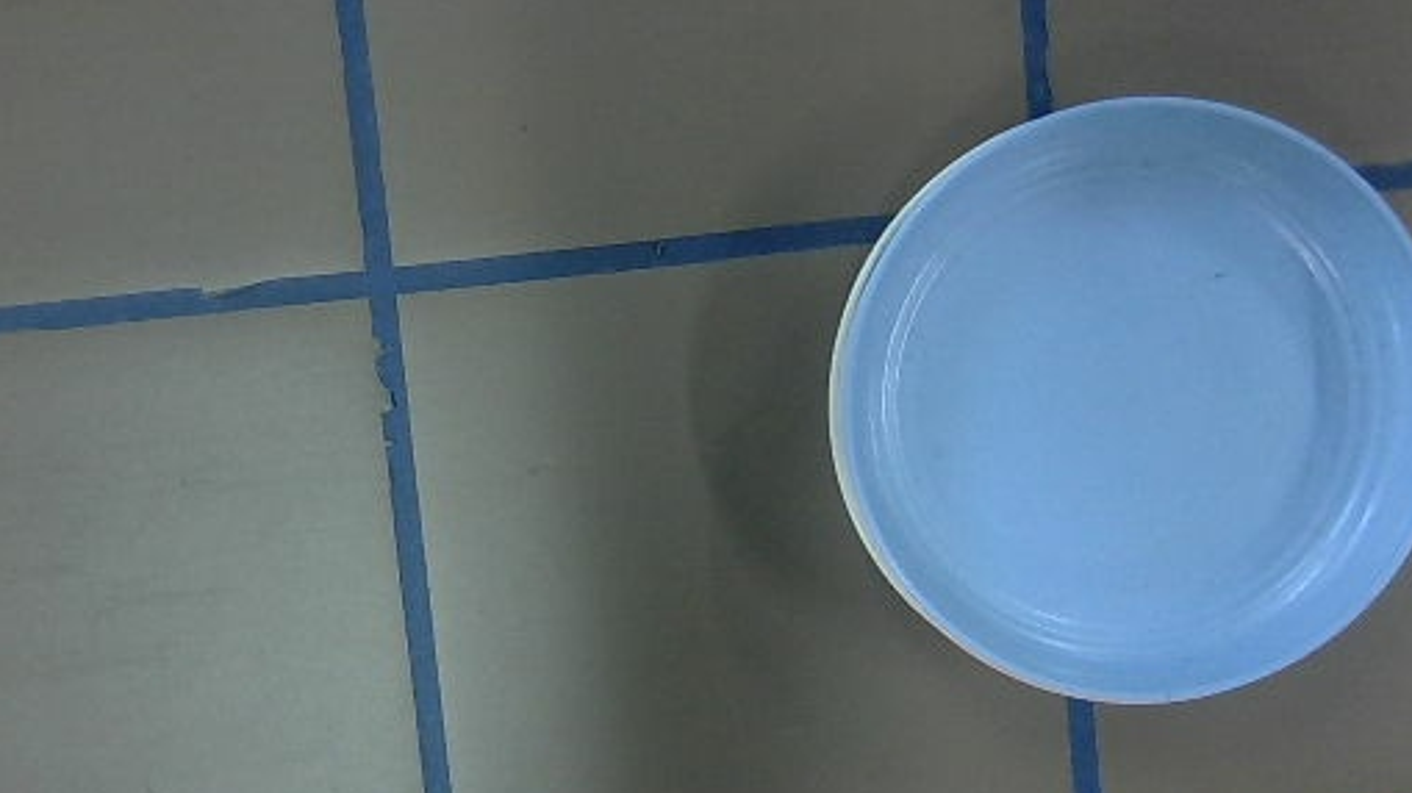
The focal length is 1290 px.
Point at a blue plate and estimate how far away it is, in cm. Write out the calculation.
Location: (1138, 392)
Endpoints: (1141, 98), (1141, 700)
Size in pixels = 700 − 98 = 602 px
True size ≈ 20.6 cm
Depth = focal length × true size / size in pixels = 1290 × 20.6 / 602 = 44.1 cm
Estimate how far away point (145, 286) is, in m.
0.465
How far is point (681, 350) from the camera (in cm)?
47.0
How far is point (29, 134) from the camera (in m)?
0.461
